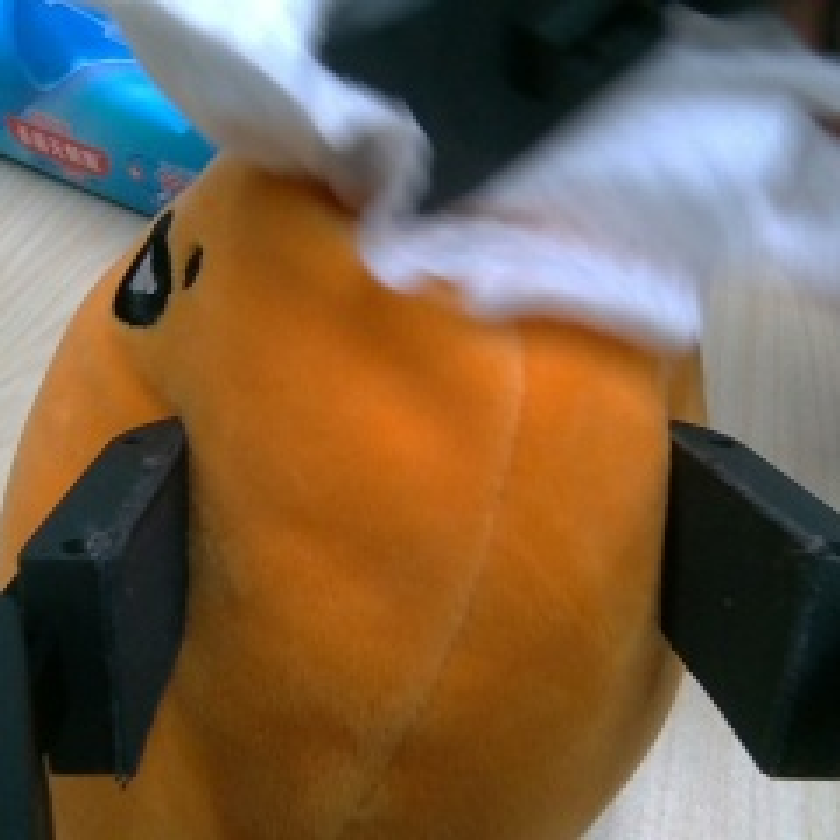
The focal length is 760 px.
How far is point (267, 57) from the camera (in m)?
0.06
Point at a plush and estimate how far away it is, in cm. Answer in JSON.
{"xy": [418, 691], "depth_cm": 7.3}
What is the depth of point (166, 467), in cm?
7.9
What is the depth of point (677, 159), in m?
0.08
